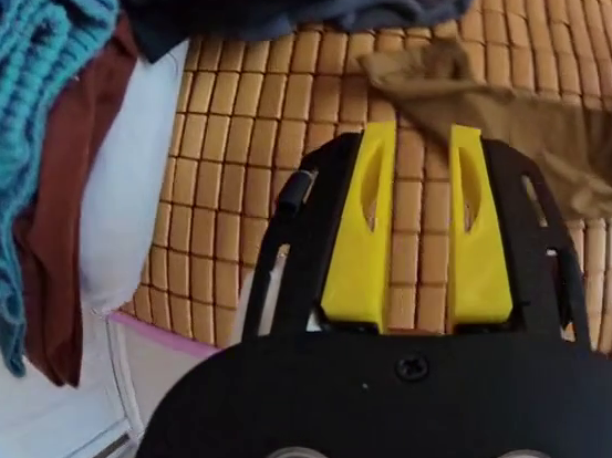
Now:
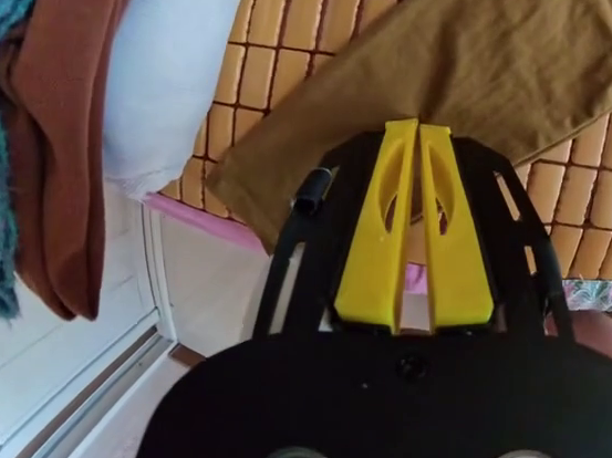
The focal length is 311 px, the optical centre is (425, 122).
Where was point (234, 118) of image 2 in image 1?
[167, 258]
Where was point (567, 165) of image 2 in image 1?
[416, 284]
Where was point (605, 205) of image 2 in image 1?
hidden
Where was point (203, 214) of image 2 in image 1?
[153, 328]
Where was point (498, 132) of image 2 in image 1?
hidden
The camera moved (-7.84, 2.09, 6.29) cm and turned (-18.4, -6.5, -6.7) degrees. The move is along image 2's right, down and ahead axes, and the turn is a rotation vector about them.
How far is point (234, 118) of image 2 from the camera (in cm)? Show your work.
Match in image 1: (167, 258)
Lens distortion: too large to triangulate
Depth ≈ 17.8 cm
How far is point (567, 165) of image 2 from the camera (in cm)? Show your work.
Match in image 1: (416, 284)
Lens distortion: too large to triangulate
Depth ≈ 18.0 cm
